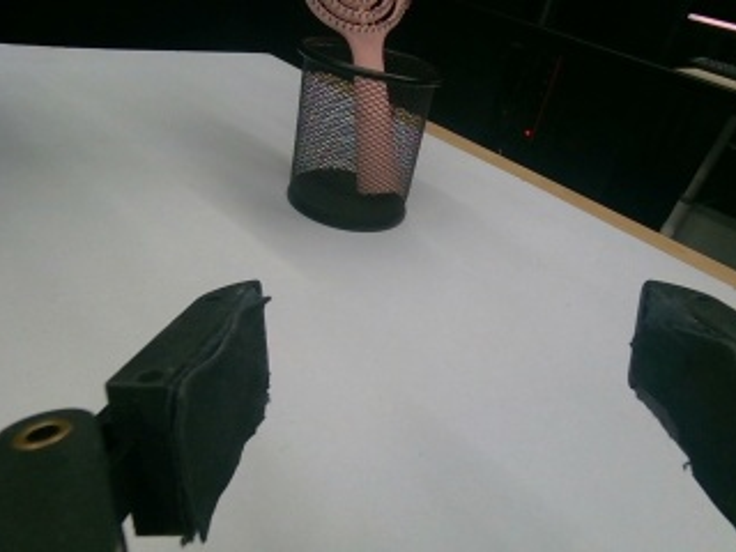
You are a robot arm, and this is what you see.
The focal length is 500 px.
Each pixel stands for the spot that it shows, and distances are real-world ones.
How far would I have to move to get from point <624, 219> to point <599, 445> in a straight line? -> 35.8 centimetres.
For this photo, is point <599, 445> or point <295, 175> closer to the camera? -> Point <599, 445>.
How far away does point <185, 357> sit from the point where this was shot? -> 6.9 centimetres.
